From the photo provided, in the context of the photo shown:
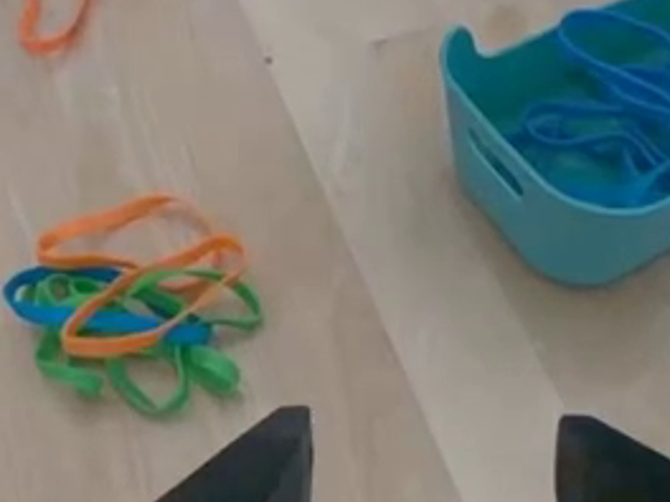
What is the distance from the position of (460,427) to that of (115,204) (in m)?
0.166

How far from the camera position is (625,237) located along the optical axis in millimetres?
263

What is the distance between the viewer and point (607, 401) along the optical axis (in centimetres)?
27.8

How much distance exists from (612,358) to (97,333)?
18.0 cm

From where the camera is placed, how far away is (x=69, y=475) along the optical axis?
0.272 metres

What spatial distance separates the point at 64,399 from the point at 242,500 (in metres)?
0.232

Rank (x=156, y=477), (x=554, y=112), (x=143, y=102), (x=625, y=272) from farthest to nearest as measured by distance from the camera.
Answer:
1. (x=143, y=102)
2. (x=554, y=112)
3. (x=625, y=272)
4. (x=156, y=477)

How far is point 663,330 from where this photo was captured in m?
0.293

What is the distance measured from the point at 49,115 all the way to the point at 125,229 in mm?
77

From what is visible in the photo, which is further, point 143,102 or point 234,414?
point 143,102

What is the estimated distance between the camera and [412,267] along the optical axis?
31.4 cm

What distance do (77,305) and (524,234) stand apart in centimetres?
16.0

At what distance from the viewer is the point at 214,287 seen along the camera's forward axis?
0.299m

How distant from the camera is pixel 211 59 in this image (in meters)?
0.385

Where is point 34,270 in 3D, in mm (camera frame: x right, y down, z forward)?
(-109, 7, 301)

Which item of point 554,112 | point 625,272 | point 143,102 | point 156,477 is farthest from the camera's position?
point 143,102

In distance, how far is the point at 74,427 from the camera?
0.282 m

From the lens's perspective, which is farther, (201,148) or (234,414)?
(201,148)

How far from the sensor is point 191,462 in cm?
27.2

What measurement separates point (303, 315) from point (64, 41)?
190 mm

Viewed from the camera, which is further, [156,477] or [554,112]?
[554,112]

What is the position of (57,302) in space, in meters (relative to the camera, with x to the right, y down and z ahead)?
(-0.099, 0.019, 0.296)

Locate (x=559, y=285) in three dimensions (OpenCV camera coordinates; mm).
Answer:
(84, 13, 306)
